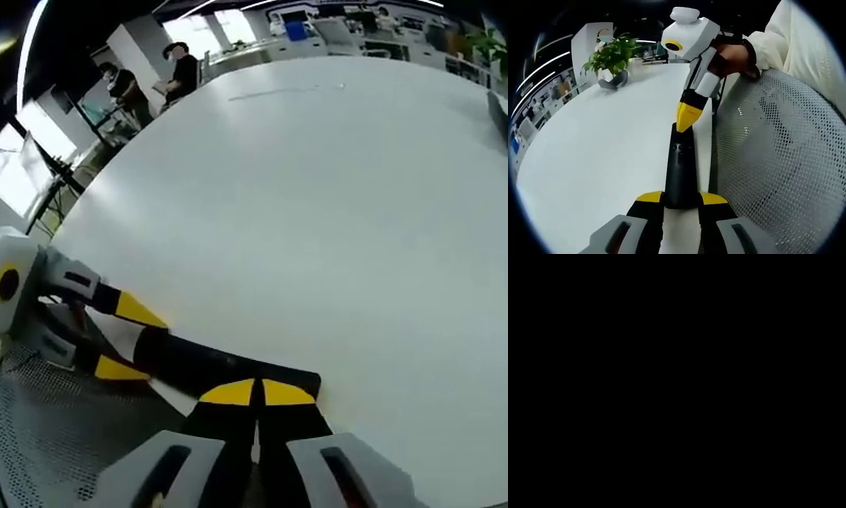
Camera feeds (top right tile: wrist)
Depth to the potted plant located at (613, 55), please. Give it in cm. about 38.9 centimeters
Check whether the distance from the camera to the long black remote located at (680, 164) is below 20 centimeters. yes
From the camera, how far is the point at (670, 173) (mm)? about 133 millimeters
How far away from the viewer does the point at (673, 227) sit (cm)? about 9.2 centimeters
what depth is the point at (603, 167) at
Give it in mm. about 147 millimeters
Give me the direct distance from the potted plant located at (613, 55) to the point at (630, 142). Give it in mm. about 542 millimeters
